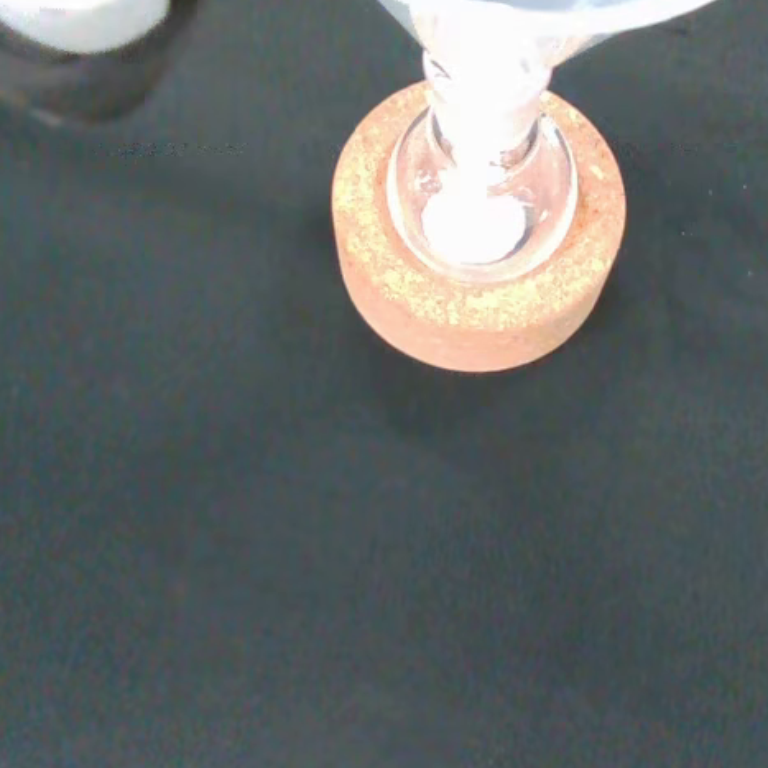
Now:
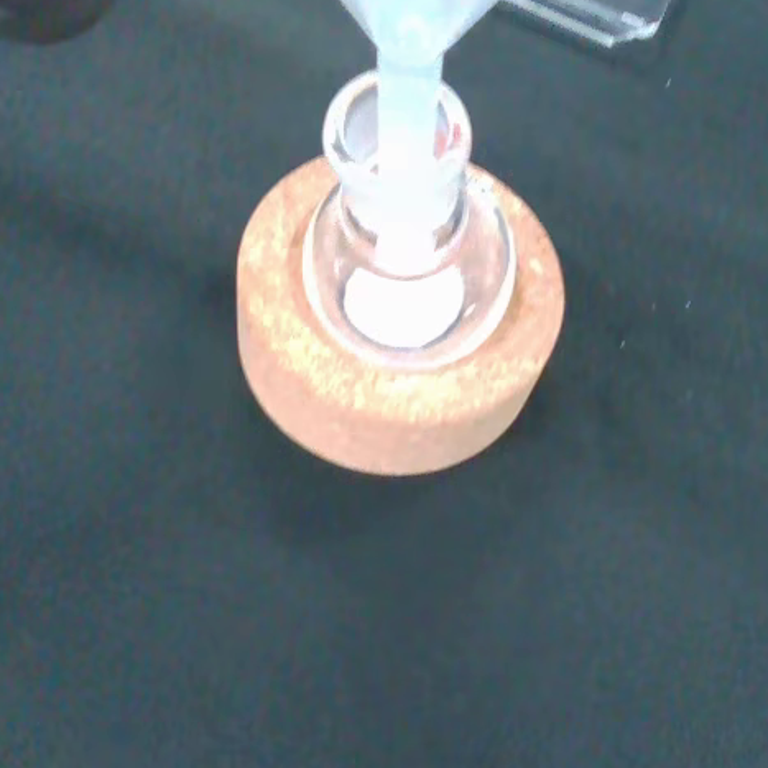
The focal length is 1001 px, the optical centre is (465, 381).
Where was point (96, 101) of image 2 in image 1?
[183, 58]
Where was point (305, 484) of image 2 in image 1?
[411, 391]
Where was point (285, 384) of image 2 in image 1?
[385, 309]
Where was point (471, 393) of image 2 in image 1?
[549, 298]
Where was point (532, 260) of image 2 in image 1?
[592, 166]
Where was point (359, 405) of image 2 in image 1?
[454, 321]
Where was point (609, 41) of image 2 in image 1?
out of view
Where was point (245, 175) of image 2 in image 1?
[324, 112]
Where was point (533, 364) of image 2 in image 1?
[602, 264]
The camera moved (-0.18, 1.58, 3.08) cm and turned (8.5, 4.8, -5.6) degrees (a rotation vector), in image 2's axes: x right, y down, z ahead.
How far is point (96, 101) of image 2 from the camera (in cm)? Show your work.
Match in image 1: (183, 58)
Lens distortion: small
Corrected for the turn = (183, 58) rotated by (-8.5, -4.8, 5.6) degrees = (129, 180)
Parallax in y = 180 − 101 = 79 px
Pixels from centre = 180 − 381 = -201 px
Depth = (focal length × move down − pixels from centre × move ahead) / parallax = (1001 × 1.58 − (-201) × 3.08) / 79 = (1581.58 − (-619.08)) / 79 = 2200.66 / 79 = 27.9 cm
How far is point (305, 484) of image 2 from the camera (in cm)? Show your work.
Match in image 1: (411, 391)
Lens distortion: small
Corrected for the turn = (411, 391) rotated by (-8.5, -4.8, 5.6) degrees = (317, 532)
Parallax in y = 532 − 484 = 48 px
Pixels from centre = 532 − 381 = 151 px
Depth = (focal length × move down − pixels from centre × move ahead) / parallax = (1001 × 1.58 − 151 × 3.08) / 48 = (1581.58 − 465.08) / 48 = 1116.5 / 48 = 23.3 cm
